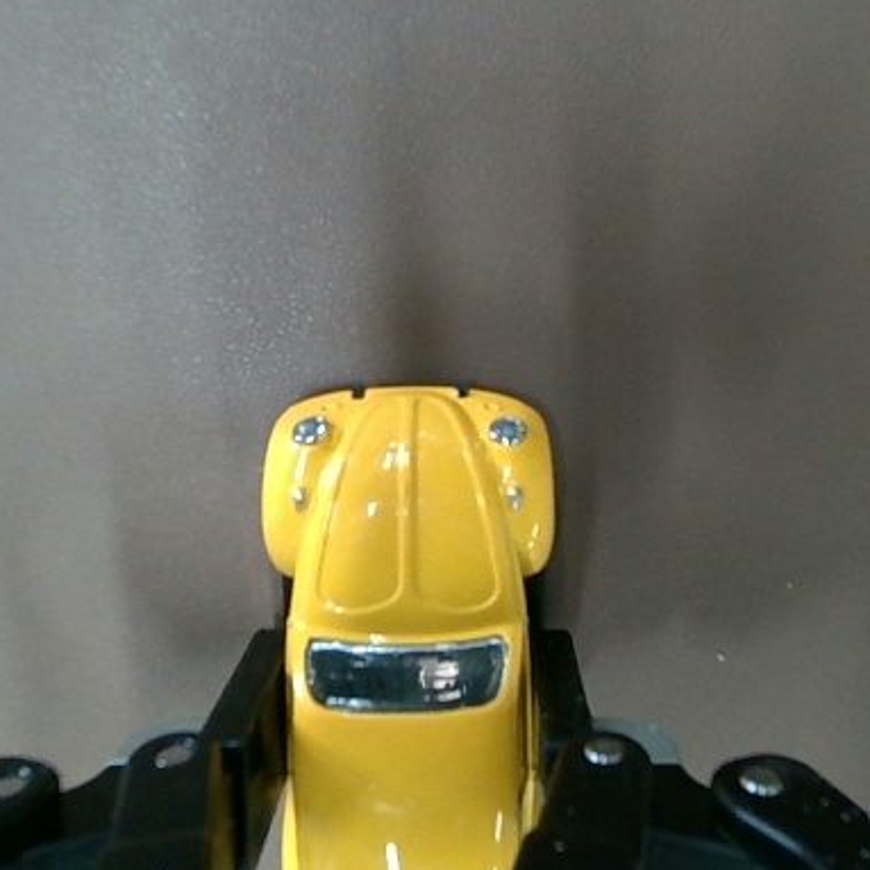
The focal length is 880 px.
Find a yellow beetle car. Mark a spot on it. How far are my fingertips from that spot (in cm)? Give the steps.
Where the fingertips would meet: pixel (410, 676), depth ≈ 16.4 cm
Yellow beetle car: pixel (405, 494), depth ≈ 13.3 cm
Forward = object depth - fingertip depth = 13.3 - 16.4 = -3.1 cm
Right of the fingertips ≈ 0.1 cm
Down from the fingertips ≈ -4.0 cm
Distance = sqrt(forward^2 + right^2 + down^2) = sqrt((-3.1)^2 + 0.1^2 + (-4.0)^2) = 5.1 cm
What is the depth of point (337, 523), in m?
0.133
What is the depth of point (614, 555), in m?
0.159
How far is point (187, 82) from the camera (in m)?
0.143
